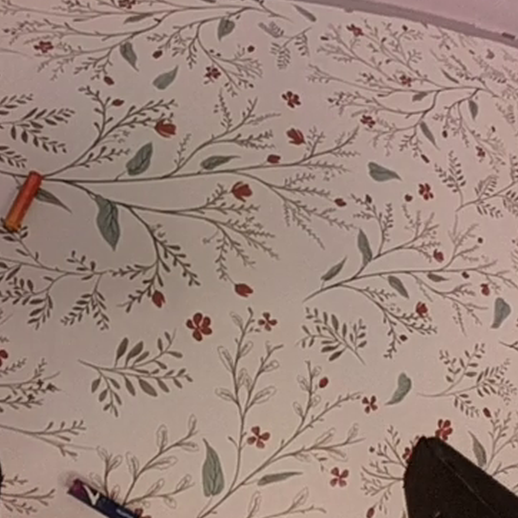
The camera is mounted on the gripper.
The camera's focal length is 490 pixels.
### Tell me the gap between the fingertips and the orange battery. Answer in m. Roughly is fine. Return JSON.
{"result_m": 0.26}

